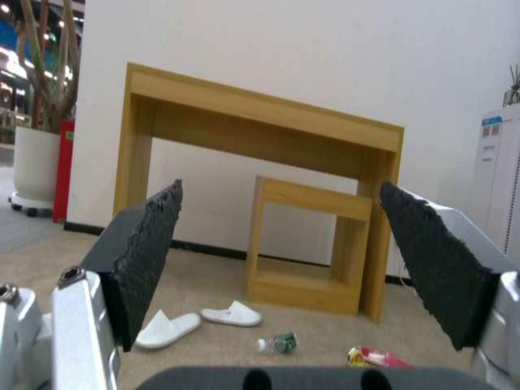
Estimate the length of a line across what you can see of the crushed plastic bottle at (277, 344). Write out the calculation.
Physical span: about 15.1 cm
Edges: (256, 348), (296, 342)
Span in the image = sqrt((296 - 256)^2 + (348 - 342)^2) = 40 px
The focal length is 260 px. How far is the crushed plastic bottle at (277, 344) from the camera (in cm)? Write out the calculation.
Depth = focal length * physical span / span in the image = 260 * 15.1 / 40 = 98.2 cm
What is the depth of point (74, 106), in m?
2.081
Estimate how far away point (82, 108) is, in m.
1.716
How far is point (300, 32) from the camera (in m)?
1.856
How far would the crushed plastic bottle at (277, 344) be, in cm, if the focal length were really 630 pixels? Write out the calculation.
Depth = focal length * physical span / span in the image = 630 * 15.1 / 40 = 237.8 cm
